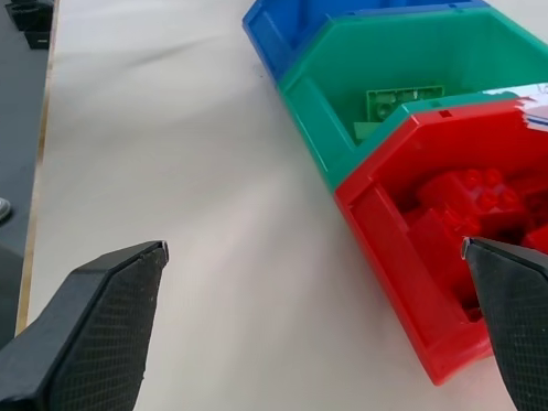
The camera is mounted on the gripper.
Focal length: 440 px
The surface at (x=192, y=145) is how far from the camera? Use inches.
13.0 in, roughly.
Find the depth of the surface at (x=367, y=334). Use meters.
About 0.222 m from the camera.
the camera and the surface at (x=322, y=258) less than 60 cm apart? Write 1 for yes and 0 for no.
1
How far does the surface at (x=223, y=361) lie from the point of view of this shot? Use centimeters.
I'd estimate 21.3 cm.
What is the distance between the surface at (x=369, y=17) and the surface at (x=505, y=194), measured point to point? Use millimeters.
It comes to 162 mm.
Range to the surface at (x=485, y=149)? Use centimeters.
The surface at (x=485, y=149) sits about 24.7 cm away.
